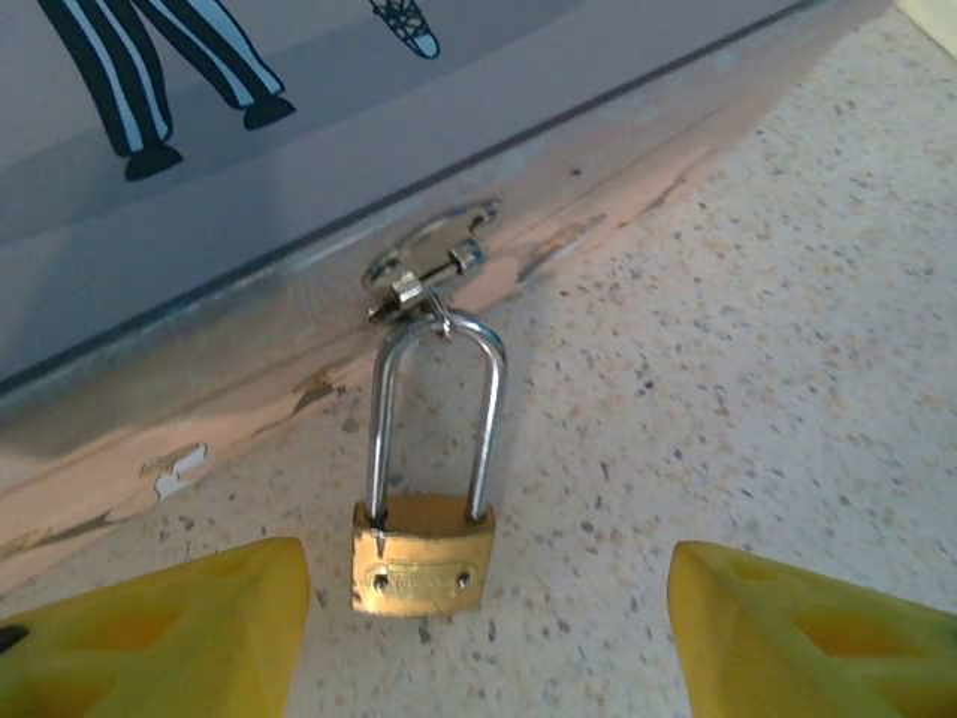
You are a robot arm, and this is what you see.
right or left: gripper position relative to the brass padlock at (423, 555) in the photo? right
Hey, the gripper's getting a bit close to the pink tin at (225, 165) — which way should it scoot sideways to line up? left
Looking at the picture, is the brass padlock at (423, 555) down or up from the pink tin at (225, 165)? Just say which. down
